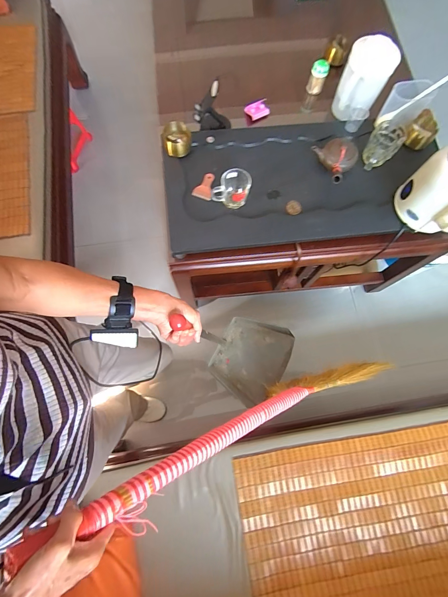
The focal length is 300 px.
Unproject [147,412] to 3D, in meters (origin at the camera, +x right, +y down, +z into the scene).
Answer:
(-0.290, 0.431, 1.129)

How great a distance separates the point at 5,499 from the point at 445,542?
3.157ft

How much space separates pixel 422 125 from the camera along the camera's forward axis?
836 mm

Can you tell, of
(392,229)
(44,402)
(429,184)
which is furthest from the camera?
(392,229)

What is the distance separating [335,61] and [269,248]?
2.422 ft

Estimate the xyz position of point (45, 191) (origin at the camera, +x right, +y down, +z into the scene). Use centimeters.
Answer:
(-62.0, -37.3, 104.0)

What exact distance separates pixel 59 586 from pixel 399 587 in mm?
812

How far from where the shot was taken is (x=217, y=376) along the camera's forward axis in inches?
41.53

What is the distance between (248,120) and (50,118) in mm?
735

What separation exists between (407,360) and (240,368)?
0.71m

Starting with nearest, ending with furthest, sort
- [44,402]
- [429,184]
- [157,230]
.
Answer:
[44,402], [429,184], [157,230]

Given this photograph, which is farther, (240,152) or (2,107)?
(2,107)

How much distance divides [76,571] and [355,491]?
69.2cm

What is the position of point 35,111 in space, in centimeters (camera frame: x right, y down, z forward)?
(-64.4, -63.9, 102.1)

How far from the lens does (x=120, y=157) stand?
154.6 cm

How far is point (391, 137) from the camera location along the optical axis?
80.3 centimetres

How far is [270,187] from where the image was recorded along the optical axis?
31.89 inches

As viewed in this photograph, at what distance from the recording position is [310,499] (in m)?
0.75

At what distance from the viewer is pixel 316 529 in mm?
736

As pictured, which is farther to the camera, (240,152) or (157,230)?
(157,230)

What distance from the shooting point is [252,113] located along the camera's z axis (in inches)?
35.60

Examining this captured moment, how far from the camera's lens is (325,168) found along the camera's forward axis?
82.4 centimetres

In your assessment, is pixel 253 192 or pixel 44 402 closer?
pixel 44 402
